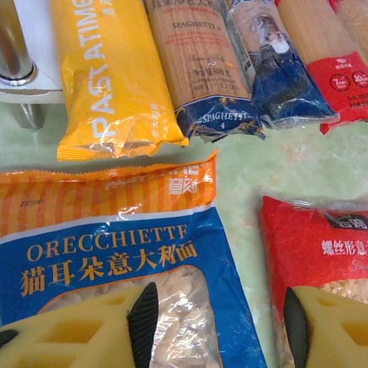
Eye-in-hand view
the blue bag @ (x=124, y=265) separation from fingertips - 14.6 centimeters.
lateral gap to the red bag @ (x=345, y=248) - Right: 11.1 centimeters.
